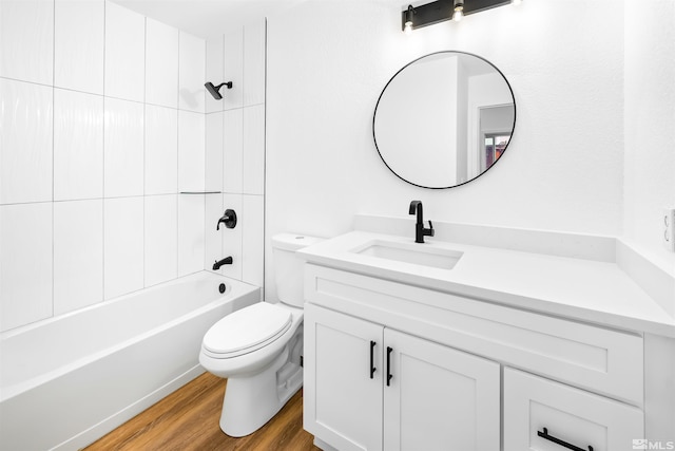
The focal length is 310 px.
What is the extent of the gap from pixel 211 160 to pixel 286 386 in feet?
5.66

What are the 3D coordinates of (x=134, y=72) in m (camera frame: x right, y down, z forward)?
(-1.32, -0.99, 2.03)

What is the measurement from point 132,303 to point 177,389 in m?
0.67

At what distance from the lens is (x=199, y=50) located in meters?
2.39

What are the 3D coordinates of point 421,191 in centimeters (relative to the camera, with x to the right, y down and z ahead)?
(42, -17, 156)

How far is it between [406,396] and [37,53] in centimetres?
241

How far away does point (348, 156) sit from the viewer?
69.7 inches

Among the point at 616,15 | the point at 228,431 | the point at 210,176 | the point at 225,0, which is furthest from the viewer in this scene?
the point at 210,176

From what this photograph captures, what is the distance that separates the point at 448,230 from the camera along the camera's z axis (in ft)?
4.89

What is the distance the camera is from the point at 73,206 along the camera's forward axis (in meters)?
1.81

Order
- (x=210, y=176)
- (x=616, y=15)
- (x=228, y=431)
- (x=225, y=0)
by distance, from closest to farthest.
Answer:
(x=616, y=15) → (x=228, y=431) → (x=225, y=0) → (x=210, y=176)

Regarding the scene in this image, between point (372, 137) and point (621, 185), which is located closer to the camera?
point (621, 185)

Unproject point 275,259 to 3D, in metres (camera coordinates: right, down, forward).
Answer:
(-0.37, 0.20, 1.86)

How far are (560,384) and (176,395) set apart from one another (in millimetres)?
1832

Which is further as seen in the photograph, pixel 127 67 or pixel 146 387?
pixel 127 67

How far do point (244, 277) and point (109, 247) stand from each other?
34.0 inches

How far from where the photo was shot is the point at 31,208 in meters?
1.65

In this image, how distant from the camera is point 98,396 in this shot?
4.73 ft

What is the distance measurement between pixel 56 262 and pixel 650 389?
2548 millimetres

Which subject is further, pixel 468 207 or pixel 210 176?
pixel 210 176

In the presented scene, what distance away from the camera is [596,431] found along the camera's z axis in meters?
0.78

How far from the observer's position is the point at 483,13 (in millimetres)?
1363

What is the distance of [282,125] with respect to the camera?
2.03 metres
